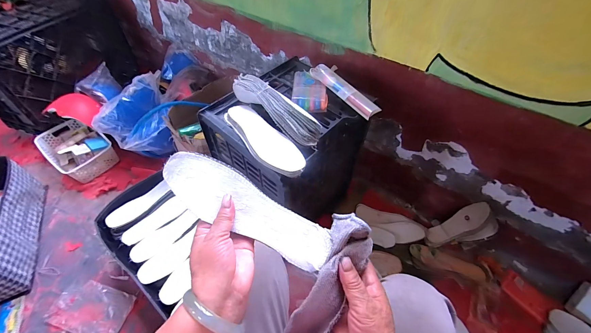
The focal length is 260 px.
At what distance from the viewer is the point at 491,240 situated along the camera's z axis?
34.08 inches

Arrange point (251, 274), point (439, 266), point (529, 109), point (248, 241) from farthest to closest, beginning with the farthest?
point (439, 266) > point (529, 109) > point (248, 241) > point (251, 274)

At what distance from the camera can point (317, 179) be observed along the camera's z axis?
0.686m

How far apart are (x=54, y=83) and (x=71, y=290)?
2.843ft

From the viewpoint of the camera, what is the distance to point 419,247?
869 millimetres

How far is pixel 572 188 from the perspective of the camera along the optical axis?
0.630 meters

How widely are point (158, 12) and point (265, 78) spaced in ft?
2.782

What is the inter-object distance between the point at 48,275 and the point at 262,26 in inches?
41.14

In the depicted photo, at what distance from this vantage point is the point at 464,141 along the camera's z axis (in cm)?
71.7

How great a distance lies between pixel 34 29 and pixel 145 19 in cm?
41.4

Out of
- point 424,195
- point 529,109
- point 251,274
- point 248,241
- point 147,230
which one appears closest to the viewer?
point 251,274

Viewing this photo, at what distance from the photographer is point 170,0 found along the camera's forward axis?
1049mm

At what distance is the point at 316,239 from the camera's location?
323mm

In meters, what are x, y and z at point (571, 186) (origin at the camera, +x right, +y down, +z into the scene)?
(0.668, 0.048, 0.629)

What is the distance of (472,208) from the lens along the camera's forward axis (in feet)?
2.727

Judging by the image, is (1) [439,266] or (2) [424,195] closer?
(1) [439,266]

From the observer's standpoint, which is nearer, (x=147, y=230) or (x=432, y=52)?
(x=432, y=52)

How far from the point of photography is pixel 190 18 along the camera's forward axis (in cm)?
102.9

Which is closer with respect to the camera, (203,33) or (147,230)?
(147,230)

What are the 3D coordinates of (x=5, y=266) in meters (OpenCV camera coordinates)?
(-0.796, 0.273, 0.712)

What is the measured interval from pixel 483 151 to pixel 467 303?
0.455 m

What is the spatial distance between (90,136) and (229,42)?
692 millimetres

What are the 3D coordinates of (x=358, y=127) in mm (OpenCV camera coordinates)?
(162, -100, 662)
